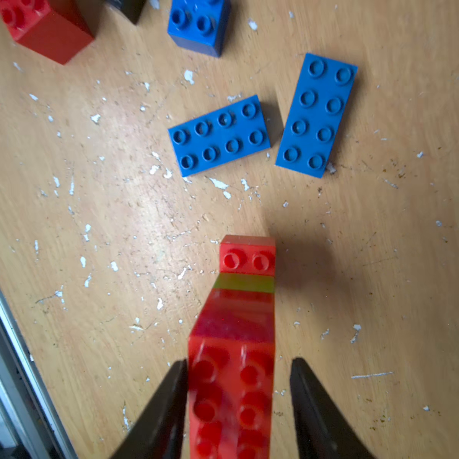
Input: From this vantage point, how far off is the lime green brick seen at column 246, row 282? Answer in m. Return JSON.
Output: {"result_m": 0.131}
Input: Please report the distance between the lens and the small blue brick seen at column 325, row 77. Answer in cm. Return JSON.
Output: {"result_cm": 15.2}
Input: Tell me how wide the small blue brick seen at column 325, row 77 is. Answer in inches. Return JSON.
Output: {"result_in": 1.2}
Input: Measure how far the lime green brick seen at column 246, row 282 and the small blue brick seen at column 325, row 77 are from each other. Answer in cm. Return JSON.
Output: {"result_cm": 12.0}
